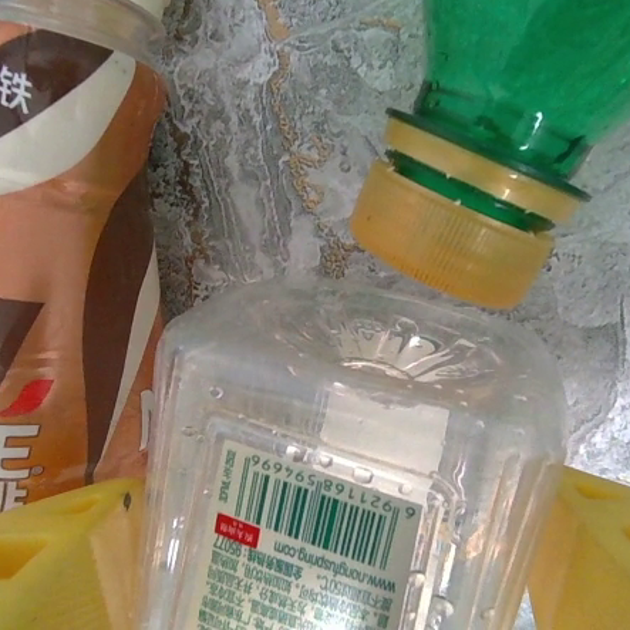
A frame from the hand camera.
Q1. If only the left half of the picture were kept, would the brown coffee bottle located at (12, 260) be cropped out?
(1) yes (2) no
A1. (2) no

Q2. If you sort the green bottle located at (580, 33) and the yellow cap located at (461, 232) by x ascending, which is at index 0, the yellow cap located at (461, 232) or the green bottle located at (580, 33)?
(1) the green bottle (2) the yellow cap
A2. (2) the yellow cap

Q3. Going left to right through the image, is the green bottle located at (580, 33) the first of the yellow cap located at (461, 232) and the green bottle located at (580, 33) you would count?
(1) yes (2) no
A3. (2) no

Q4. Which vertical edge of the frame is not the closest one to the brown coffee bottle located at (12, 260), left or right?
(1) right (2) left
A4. (1) right

